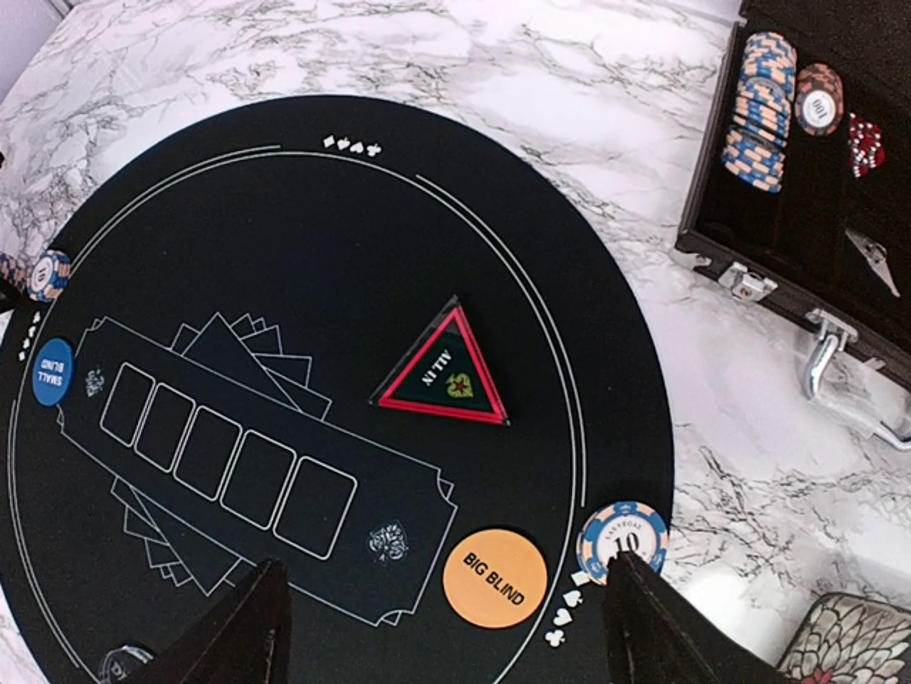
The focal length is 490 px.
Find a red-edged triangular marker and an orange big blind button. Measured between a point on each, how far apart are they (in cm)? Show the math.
Red-edged triangular marker: pixel (441, 378), depth ≈ 23.8 cm
Orange big blind button: pixel (494, 573), depth ≈ 21.2 cm
Offset in the image plane ≈ 9.4 cm
Depth offset = 23.8 − 21.2 = 2.6 cm
Straight-line distance = √(offset in the image plane² + depth offset²) = √(9.4² + 2.6²) = 9.8 cm
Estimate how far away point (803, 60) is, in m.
0.241
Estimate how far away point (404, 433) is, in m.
0.238
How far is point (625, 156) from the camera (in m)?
0.270
